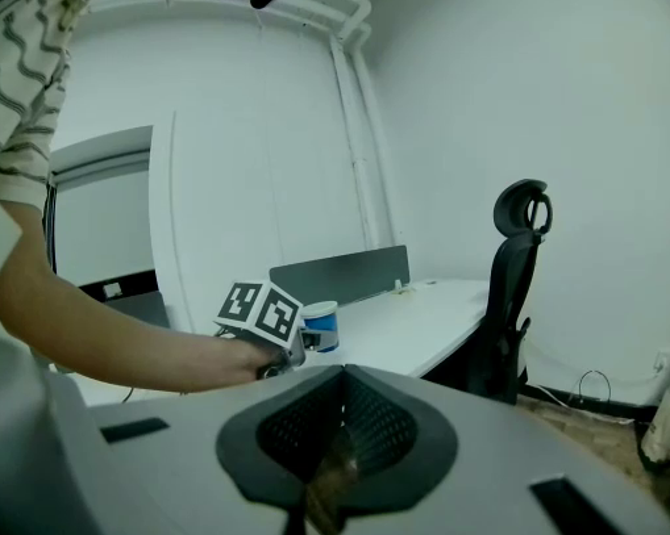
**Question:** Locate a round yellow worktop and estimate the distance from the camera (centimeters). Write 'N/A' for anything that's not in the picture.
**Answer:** N/A

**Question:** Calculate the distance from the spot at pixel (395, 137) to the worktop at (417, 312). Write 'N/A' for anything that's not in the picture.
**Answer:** 118.6 cm

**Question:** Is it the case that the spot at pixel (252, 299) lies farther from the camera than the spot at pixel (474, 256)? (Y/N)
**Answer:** N

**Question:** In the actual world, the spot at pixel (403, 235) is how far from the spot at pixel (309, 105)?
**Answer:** 101.8 cm

